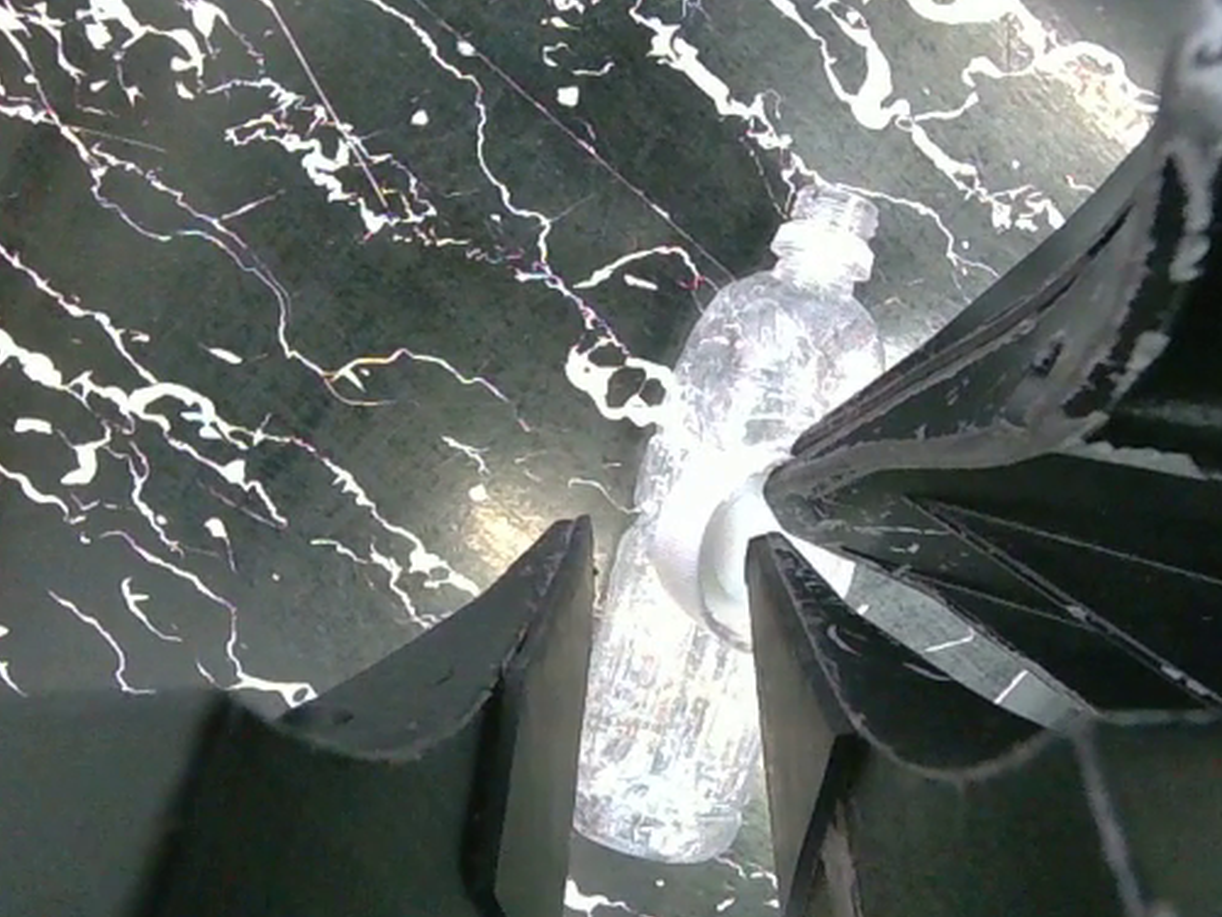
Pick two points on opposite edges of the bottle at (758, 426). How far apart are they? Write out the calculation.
Real size ≈ 21.5 cm
Opposite edges: (625, 852), (833, 189)
Size in the image = √((833 − 625)² + (852 − 189)²) = 695 px
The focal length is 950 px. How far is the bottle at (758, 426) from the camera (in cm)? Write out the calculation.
Depth = focal length × real size / size in the image = 950 × 21.5 / 695 = 29.4 cm
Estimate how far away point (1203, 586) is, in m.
0.099
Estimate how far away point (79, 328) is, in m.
0.313
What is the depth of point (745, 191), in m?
0.319
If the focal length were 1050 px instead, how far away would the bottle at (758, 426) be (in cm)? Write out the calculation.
Depth = focal length × real size / size in the image = 1050 × 21.5 / 695 = 32.5 cm
